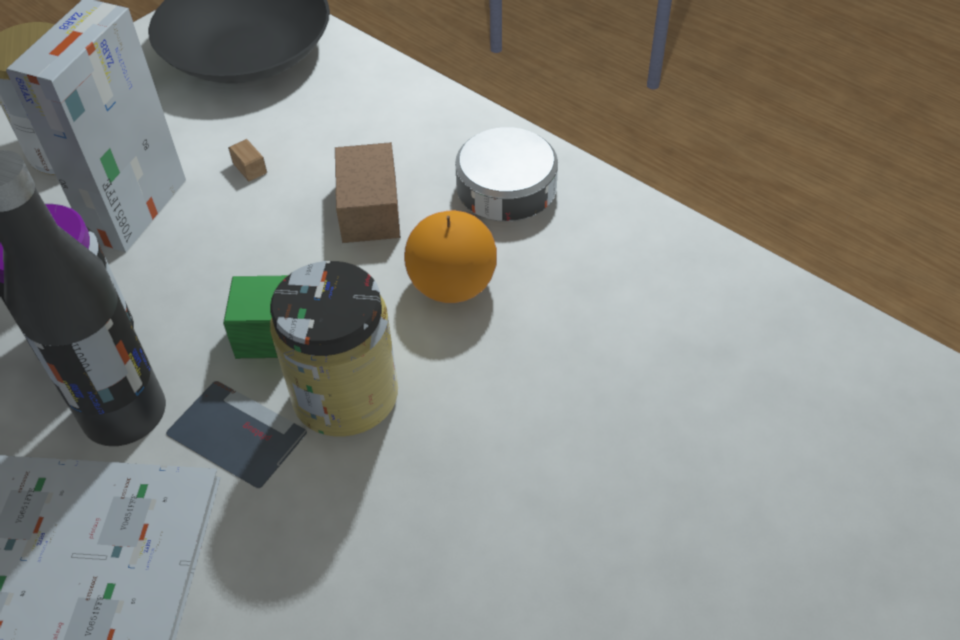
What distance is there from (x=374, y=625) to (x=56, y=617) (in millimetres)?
192

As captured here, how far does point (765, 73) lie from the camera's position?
7.427ft

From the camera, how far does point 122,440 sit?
27.07 inches

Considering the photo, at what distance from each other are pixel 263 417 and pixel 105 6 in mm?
323

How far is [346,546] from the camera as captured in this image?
0.641 m

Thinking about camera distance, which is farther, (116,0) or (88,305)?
(116,0)

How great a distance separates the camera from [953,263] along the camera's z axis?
1.891 m

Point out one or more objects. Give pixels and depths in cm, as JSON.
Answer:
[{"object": "bottle", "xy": [73, 317], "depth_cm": 58.9}, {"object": "can", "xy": [506, 174], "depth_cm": 80.6}]

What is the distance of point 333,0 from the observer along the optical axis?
97.57 inches

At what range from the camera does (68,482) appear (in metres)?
0.661

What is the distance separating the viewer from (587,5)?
2.444 m

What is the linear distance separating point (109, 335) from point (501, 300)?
0.950ft

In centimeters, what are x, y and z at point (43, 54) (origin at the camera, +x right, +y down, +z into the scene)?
(-30.4, -18.5, 69.3)

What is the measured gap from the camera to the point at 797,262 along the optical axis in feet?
6.236

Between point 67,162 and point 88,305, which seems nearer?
point 88,305

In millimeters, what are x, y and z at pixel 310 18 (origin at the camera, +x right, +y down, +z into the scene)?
(-166, -295, 975)

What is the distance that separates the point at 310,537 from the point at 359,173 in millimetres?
304

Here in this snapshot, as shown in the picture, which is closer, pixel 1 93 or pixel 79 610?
pixel 79 610
